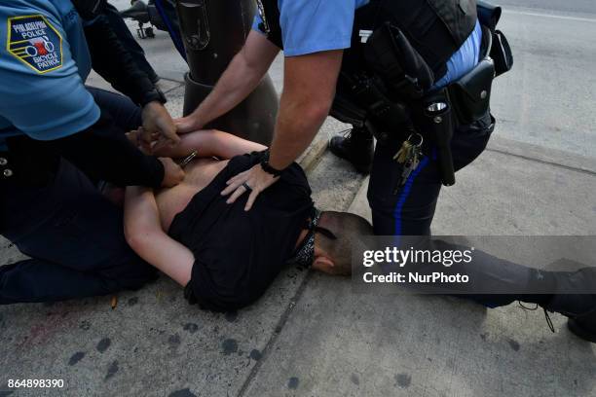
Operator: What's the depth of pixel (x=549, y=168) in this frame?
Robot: 160.1cm.
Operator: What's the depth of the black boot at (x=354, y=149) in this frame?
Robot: 155.9cm.
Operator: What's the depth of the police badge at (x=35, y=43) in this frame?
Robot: 81.0cm.
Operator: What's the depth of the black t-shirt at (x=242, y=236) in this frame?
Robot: 106.6cm.
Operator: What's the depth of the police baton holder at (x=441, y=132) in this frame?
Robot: 96.7cm.
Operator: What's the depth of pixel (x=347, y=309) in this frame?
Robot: 112.9cm.
